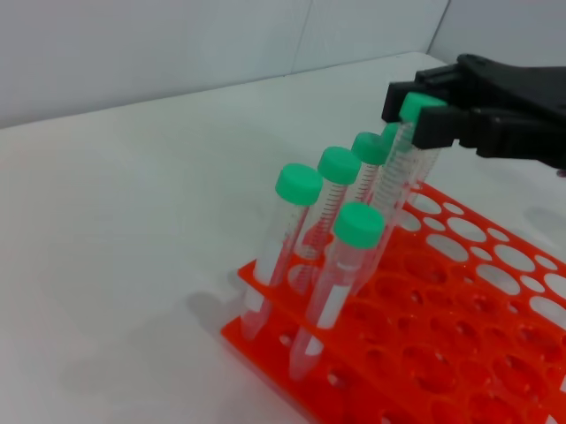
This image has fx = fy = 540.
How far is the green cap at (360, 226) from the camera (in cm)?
22.3
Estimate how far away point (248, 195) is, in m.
0.423
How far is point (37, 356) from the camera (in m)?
0.260
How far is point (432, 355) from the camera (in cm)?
27.1
